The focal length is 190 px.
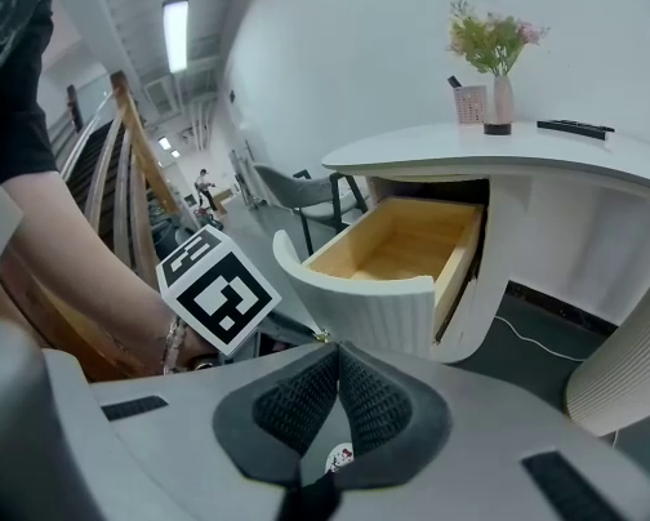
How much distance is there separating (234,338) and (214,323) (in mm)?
20

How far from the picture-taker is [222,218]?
399.9 centimetres

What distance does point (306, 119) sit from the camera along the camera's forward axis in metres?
1.288

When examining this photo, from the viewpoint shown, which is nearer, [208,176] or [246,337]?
[246,337]

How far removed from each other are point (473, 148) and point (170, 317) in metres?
0.381

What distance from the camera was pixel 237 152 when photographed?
3248mm

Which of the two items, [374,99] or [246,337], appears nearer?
[246,337]

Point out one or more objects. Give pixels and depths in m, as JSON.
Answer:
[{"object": "drawer", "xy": [399, 255], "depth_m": 0.433}]

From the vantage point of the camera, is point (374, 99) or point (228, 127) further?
point (228, 127)

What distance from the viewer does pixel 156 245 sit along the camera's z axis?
1.300 meters

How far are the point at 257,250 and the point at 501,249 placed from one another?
2115mm

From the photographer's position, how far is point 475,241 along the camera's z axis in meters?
0.305

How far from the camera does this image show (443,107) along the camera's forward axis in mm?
560

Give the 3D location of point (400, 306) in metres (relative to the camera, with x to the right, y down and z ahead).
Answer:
(0.067, 0.042, 0.167)

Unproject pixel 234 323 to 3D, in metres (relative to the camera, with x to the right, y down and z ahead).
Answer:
(-0.071, 0.049, 0.144)

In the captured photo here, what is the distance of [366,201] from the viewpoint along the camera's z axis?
1171 mm

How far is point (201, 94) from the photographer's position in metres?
2.631

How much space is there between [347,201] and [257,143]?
214.7 centimetres
